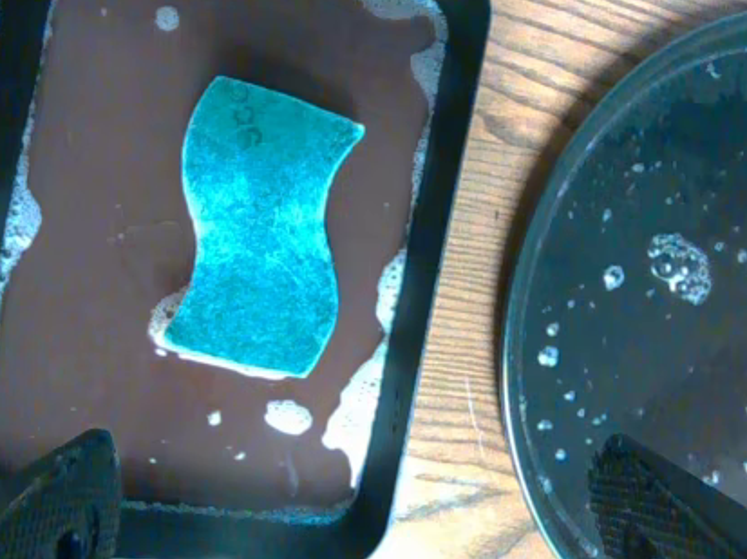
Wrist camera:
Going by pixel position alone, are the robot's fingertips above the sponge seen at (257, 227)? No.
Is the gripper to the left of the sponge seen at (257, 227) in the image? No.
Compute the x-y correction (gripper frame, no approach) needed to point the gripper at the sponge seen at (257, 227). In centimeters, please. 4.1 cm left, 2.6 cm down.
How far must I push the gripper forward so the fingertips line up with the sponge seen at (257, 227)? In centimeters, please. 15.7 cm.
